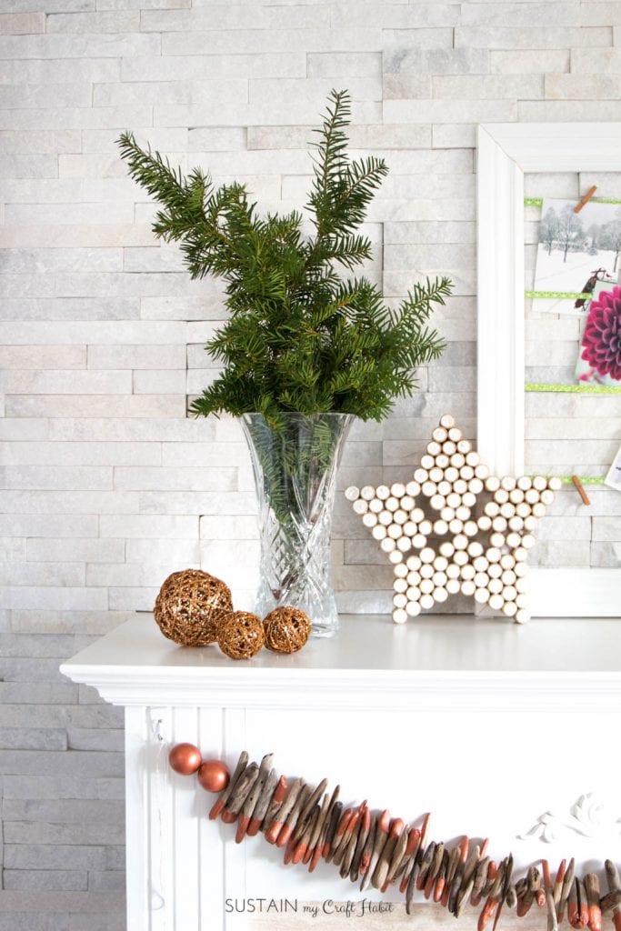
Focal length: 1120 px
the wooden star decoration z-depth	5 feet
